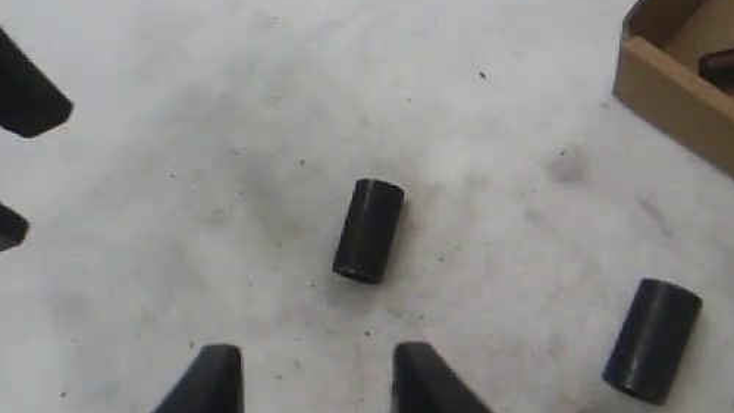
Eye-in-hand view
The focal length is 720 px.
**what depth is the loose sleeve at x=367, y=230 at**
Looks like 239 millimeters.

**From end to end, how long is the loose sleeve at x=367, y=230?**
I make the loose sleeve at x=367, y=230 about 35 millimeters.

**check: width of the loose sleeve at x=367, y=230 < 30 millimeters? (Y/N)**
Y

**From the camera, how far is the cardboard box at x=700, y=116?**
I'd estimate 216 millimeters.

